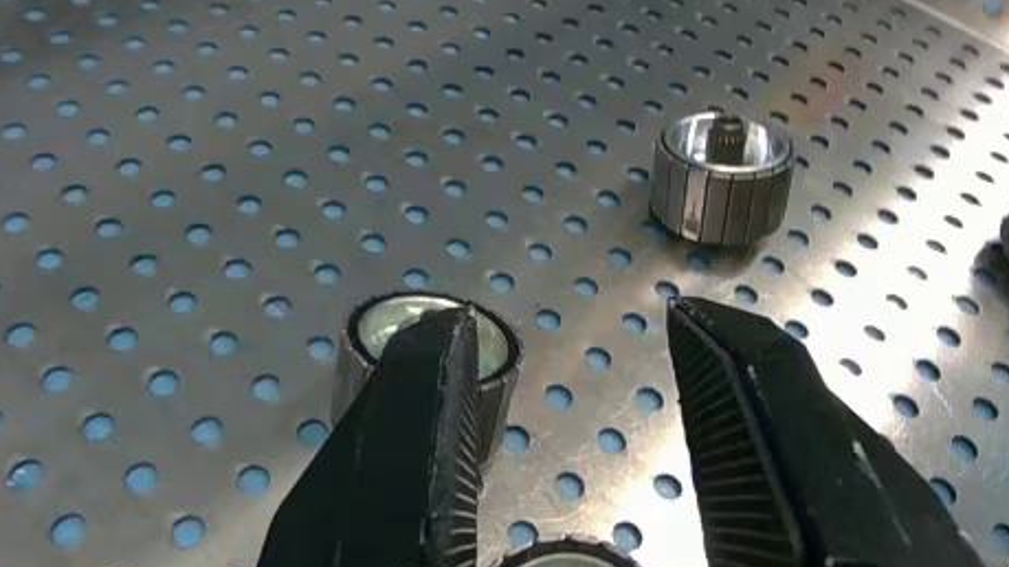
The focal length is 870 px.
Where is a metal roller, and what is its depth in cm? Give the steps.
Location: (722, 168)
Opposite edges: (654, 168), (789, 191)
Size in pixels = sqrt((789 - 654)**2 + (191 - 168)**2) = 137 px
True size ~ 3.6 cm
Distance = focal length * true size / size in pixels = 870 * 3.6 / 137 = 22.9 cm
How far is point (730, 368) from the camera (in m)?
0.08
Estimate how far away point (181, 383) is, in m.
0.18
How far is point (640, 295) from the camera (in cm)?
22.2
